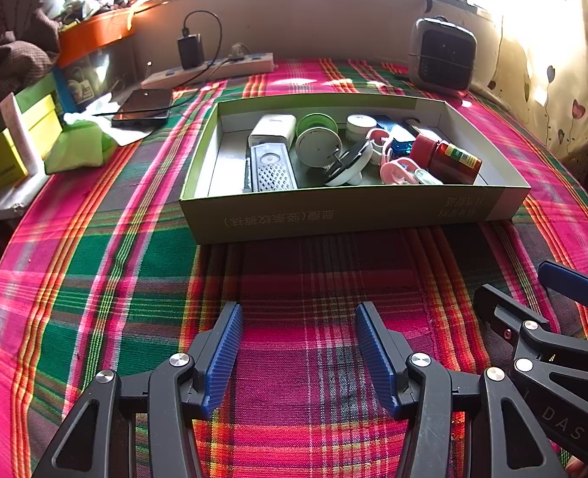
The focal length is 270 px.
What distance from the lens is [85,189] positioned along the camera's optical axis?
20.9 cm

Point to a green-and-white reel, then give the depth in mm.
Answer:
[318, 144], 184 mm

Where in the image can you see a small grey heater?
[442, 53]

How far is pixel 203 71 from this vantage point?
382mm

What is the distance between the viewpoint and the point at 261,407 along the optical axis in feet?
0.32

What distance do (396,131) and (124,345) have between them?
0.26 meters

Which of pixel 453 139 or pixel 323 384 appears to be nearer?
pixel 323 384

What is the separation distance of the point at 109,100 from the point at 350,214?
37.4 cm

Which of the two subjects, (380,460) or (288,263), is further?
(288,263)

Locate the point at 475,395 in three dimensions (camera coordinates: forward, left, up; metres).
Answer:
(0.056, -0.055, -0.048)

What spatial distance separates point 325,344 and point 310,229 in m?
0.07

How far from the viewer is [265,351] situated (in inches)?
4.57

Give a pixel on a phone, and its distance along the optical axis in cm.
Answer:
(144, 105), 28.9 cm

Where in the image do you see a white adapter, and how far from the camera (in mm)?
[273, 131], 201 mm

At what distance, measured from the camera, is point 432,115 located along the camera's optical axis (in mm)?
243

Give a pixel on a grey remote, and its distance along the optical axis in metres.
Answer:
[271,168], 0.162 metres

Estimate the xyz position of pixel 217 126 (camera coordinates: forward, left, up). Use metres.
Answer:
(0.221, 0.070, 0.103)

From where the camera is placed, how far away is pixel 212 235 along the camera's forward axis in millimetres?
148

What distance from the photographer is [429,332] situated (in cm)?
11.7

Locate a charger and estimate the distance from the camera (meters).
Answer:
[190,52], 0.374 meters

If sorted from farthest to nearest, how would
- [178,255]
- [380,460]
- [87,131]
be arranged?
[87,131] → [178,255] → [380,460]

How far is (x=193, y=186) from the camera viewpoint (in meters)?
0.15

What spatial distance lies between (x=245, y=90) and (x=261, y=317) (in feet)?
1.03
